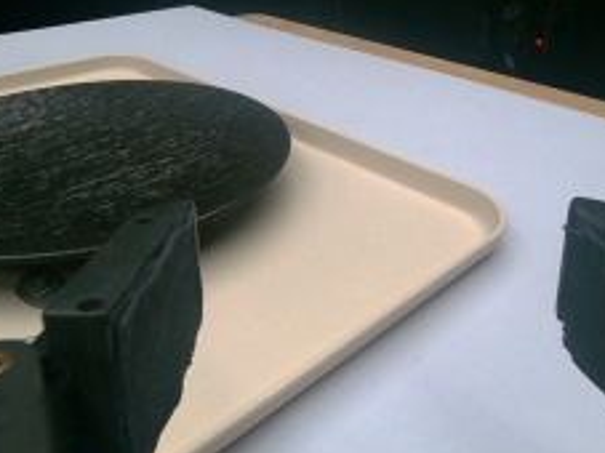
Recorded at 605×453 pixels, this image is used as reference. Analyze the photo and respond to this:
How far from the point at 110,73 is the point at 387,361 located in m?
0.375

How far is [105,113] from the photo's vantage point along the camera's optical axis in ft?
1.189

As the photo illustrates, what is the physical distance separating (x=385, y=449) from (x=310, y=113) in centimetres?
28.4

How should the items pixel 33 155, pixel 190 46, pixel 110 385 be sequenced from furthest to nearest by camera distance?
pixel 190 46 → pixel 33 155 → pixel 110 385

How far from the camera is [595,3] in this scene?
166.3cm

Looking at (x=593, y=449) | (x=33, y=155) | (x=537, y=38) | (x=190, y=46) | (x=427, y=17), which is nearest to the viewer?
(x=593, y=449)

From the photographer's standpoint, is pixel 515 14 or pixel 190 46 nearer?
pixel 190 46

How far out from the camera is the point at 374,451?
0.568 feet

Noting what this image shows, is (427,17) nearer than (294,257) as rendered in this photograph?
No

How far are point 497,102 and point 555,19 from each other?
1.633 m

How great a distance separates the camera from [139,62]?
1.586 ft

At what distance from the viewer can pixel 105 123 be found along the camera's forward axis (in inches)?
13.92

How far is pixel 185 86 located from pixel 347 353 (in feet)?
0.814

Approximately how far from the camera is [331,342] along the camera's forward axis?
0.205 meters

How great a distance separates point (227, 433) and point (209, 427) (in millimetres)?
14

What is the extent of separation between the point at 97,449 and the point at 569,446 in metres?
0.151

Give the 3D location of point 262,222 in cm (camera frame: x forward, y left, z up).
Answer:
(27.3, 1.8, 0.2)

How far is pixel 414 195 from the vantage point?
29.7 cm

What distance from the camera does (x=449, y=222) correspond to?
0.273 meters

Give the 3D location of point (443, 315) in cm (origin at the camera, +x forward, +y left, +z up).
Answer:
(22.4, -5.5, -3.5)

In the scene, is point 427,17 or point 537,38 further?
point 537,38

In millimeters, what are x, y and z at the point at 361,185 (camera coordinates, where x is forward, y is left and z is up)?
(305, -31, 22)

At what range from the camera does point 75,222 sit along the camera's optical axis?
0.845 feet
